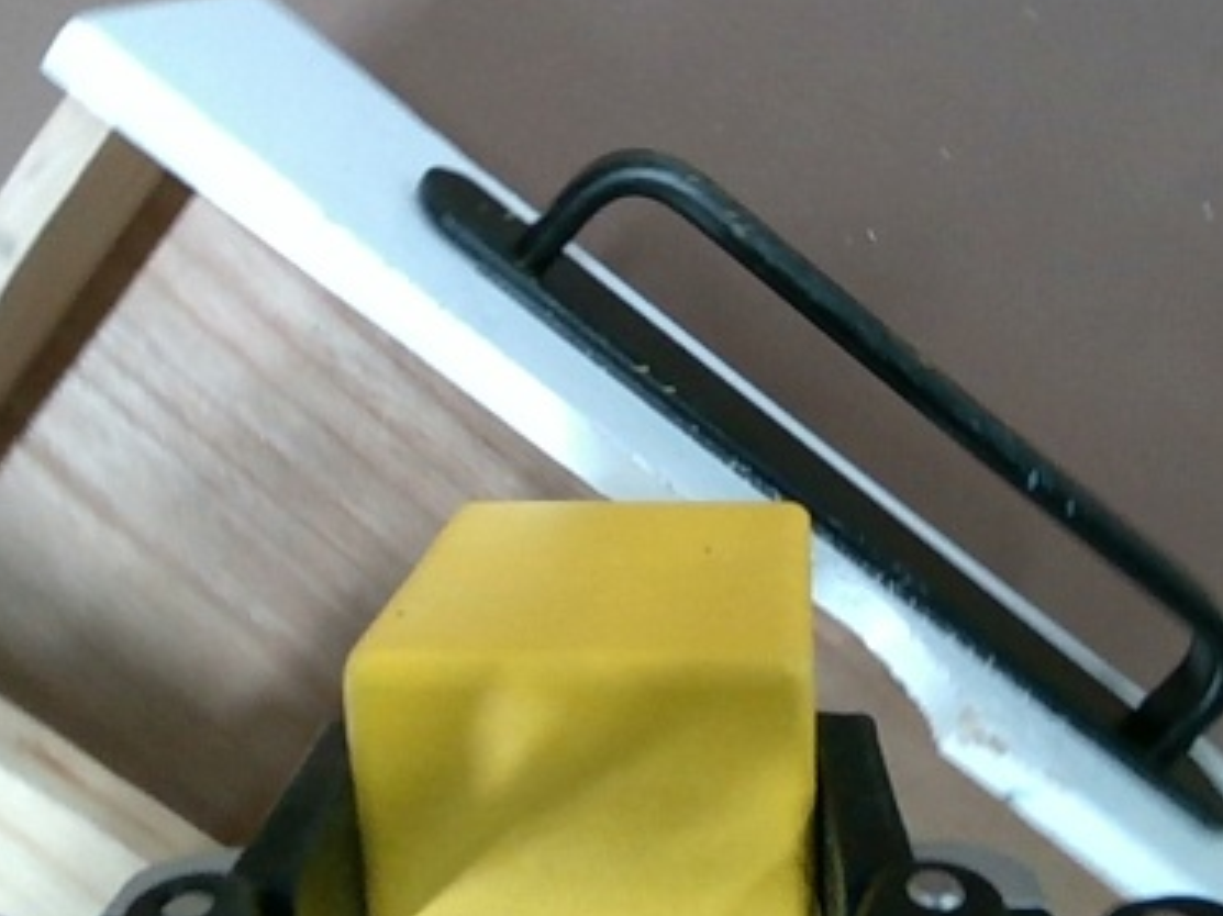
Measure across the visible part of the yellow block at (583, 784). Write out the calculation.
Real size ≈ 5.0 cm
Edge pixels: (357, 784), (812, 784)
Apparent size = 812 - 357 = 455 px
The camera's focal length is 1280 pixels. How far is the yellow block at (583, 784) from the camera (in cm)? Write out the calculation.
Distance = focal length · real size / apparent size = 1280 · 5.0 / 455 = 14.1 cm
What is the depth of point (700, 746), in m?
0.135
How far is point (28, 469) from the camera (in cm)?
27.8
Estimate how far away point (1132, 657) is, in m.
0.412
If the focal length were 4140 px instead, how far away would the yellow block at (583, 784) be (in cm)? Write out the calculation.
Distance = focal length · real size / apparent size = 4140 · 5.0 / 455 = 45.5 cm
